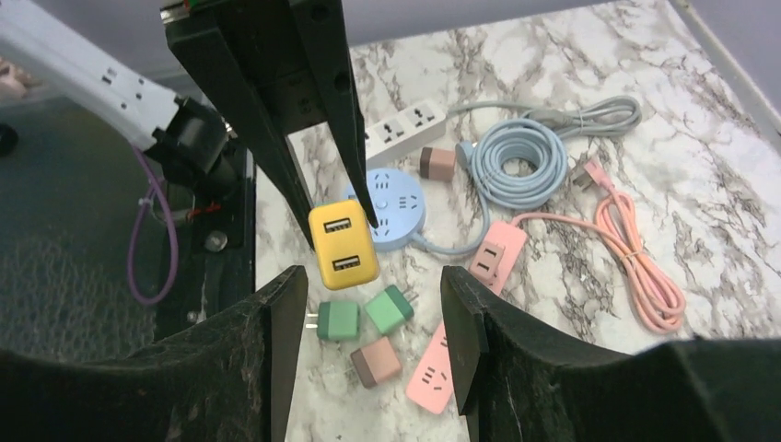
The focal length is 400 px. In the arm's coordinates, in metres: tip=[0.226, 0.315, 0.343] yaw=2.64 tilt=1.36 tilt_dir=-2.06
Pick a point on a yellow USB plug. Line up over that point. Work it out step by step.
Yellow USB plug: at (348, 264)
Spot straight below the gripper: (407, 377)
Error right in the image ≈ -0.015 m
Error up in the image ≈ 0.016 m
Image right, in the arm's axes = (cos(yaw), sin(yaw)) = (cos(2.64), sin(2.64)) = (-0.877, 0.481)
Image up, in the arm's axes = (-sin(yaw), cos(yaw)) = (-0.481, -0.877)
Move = error right × image right + error up × image up = -0.015 × (-0.877, 0.481) + 0.016 × (-0.481, -0.877) = (0.005, -0.021) m
New position = tip + move = (0.226, 0.315) + (0.005, -0.021) = (0.231, 0.294) m
Length of the move = √(0.005² + (-0.021)²) = 0.022 m
Lined up already (within 0.02 m)? 0.022 ≥ 0.02, so no
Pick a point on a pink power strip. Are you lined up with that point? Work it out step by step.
Pink power strip: at (429, 387)
Spot straight below the gripper: (407, 377)
Error right in the image ≈ 0.023 m
Error up in the image ≈ -0.013 m
Image right, in the arm's axes = (cos(yaw), sin(yaw)) = (cos(2.64), sin(2.64)) = (-0.877, 0.481)
Image up, in the arm's axes = (-sin(yaw), cos(yaw)) = (-0.481, -0.877)
Move = error right × image right + error up × image up = 0.023 × (-0.877, 0.481) + (-0.013) × (-0.481, -0.877) = (-0.014, 0.022) m
New position = tip + move = (0.226, 0.315) + (-0.014, 0.022) = (0.212, 0.337) m
Length of the move = √((-0.014)² + 0.022²) = 0.026 m
Lined up (within 0.02 m)? 0.026 ≥ 0.02, so no
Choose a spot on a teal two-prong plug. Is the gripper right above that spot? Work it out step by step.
Teal two-prong plug: at (389, 308)
Spot straight below the gripper: (407, 377)
Error right in the image ≈ -0.018 m
Error up in the image ≈ 0.070 m
Image right, in the arm's axes = (cos(yaw), sin(yaw)) = (cos(2.64), sin(2.64)) = (-0.877, 0.481)
Image up, in the arm's axes = (-sin(yaw), cos(yaw)) = (-0.481, -0.877)
Move = error right × image right + error up × image up = -0.018 × (-0.877, 0.481) + 0.070 × (-0.481, -0.877) = (-0.018, -0.070) m
New position = tip + move = (0.226, 0.315) + (-0.018, -0.070) = (0.208, 0.245) m
Length of the move = √((-0.018)² + (-0.070)²) = 0.072 m
Lined up (within 0.02 m)? 0.072 ≥ 0.02, so no
